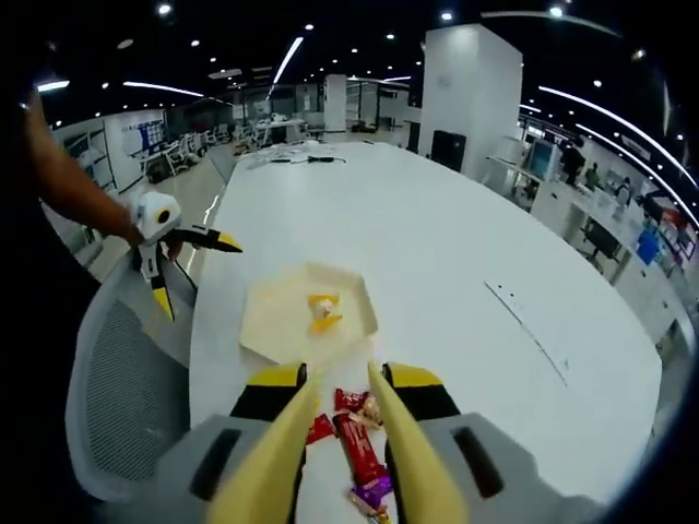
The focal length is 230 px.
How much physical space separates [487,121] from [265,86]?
228.12 inches

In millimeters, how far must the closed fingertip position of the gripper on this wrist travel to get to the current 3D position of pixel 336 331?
219

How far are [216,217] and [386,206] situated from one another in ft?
1.79

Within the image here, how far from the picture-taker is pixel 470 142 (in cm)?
220.7

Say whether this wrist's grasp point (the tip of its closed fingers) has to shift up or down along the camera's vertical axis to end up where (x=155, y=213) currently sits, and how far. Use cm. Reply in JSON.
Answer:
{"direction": "up", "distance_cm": 13.2}

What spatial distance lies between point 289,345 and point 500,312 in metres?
0.39

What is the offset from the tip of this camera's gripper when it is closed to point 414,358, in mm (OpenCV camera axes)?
(89, 84, 180)

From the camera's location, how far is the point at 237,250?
0.37 metres

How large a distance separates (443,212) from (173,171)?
5975 millimetres

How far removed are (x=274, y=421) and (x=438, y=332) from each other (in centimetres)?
33.8

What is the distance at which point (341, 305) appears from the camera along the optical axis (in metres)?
0.38

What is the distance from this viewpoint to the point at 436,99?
240.5cm

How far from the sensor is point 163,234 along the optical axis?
11.34 inches

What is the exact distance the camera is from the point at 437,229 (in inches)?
23.63

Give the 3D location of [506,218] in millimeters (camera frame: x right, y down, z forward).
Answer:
(598, -169, 697)

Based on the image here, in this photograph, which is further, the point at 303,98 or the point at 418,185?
the point at 303,98

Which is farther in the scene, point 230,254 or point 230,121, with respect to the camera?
point 230,121

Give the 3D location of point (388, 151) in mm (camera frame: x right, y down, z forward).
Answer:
(294, -791, 1456)

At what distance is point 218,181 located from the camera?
11.642 feet

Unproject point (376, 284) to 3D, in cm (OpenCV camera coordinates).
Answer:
(5.7, 3.8, 43.1)

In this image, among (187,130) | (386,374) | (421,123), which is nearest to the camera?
(386,374)

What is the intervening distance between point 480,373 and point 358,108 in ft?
22.16

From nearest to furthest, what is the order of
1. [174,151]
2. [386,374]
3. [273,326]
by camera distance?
[386,374]
[273,326]
[174,151]

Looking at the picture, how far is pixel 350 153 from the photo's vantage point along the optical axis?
4.421 feet

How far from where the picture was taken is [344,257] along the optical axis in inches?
19.48

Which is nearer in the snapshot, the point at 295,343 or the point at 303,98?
the point at 295,343

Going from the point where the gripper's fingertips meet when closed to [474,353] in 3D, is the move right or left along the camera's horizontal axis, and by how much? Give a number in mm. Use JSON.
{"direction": "right", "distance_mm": 193}
